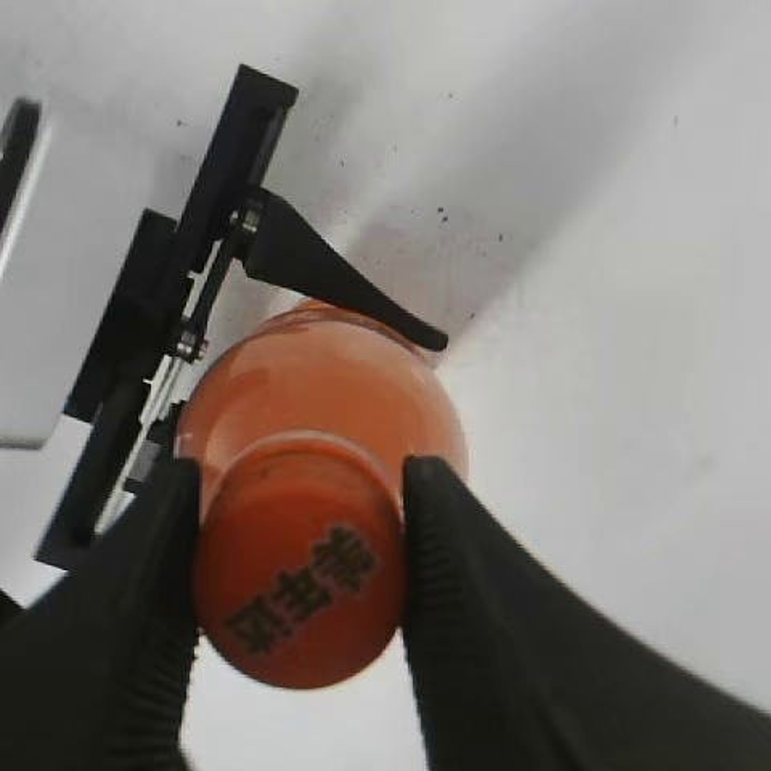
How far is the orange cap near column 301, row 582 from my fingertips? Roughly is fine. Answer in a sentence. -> Measured at the fingertips, my distance to the orange cap near column 301, row 582 is 2 cm.
